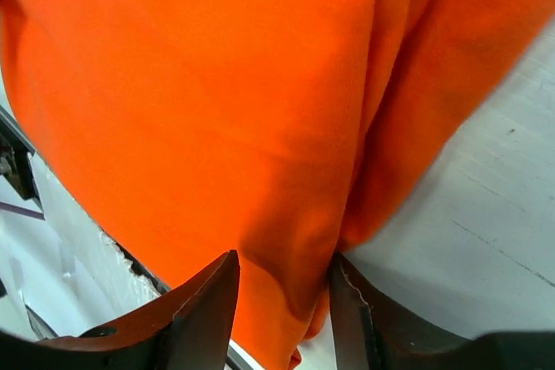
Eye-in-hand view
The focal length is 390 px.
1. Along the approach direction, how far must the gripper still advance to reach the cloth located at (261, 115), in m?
The cloth located at (261, 115): 0.016 meters.
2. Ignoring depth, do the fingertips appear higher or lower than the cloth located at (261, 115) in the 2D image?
In the 2D image, the fingertips appear lower than the cloth located at (261, 115).
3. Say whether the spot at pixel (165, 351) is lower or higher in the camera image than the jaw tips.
In the camera image, the spot at pixel (165, 351) appears lower than the jaw tips.
